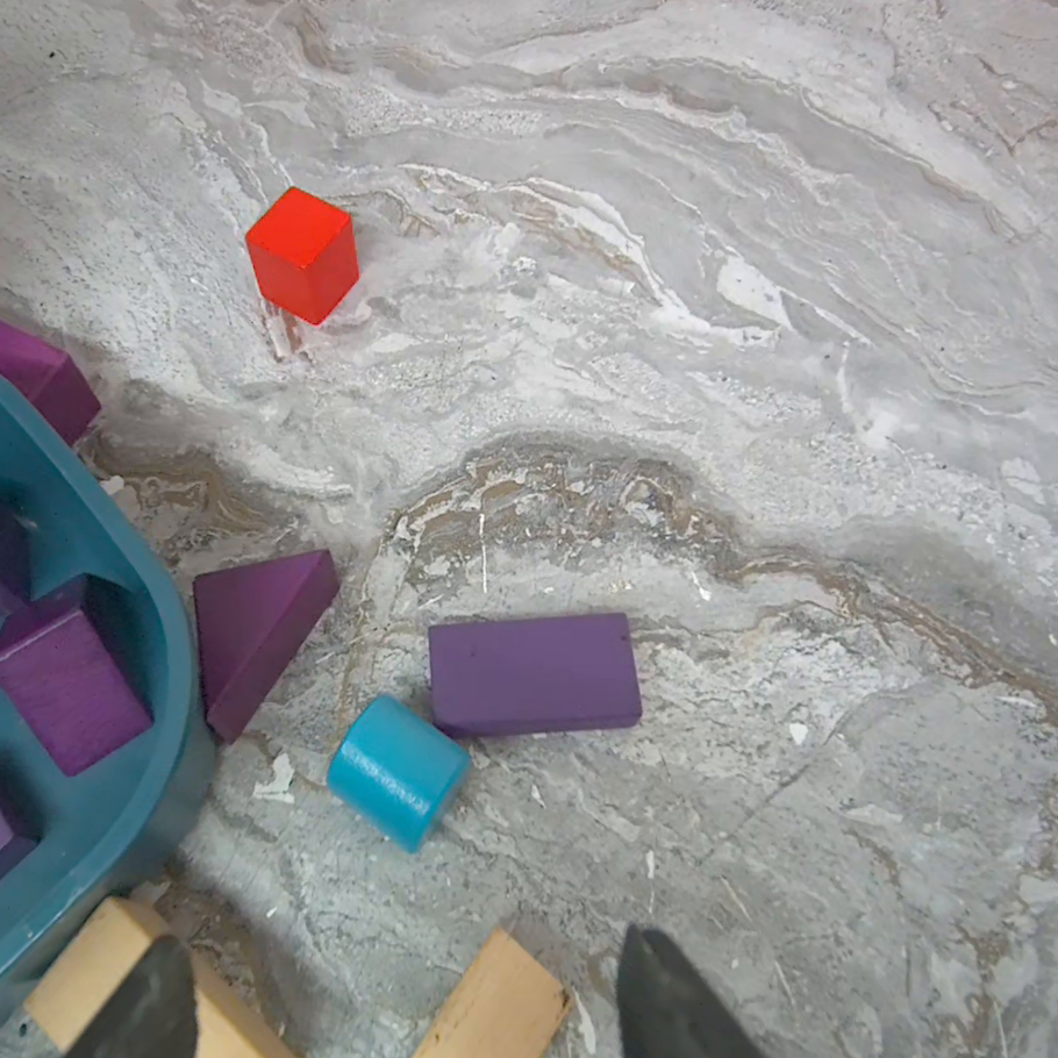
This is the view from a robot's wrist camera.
(1) How far does the red cube at pixel (x=301, y=236) sit from the purple brick at pixel (x=549, y=672)? Report lengths in cm.
Solution: 17.5 centimetres
(2) Tell me how long the purple brick at pixel (x=549, y=672) is, end to end. Report lengths in cm.
Solution: 6.0 centimetres
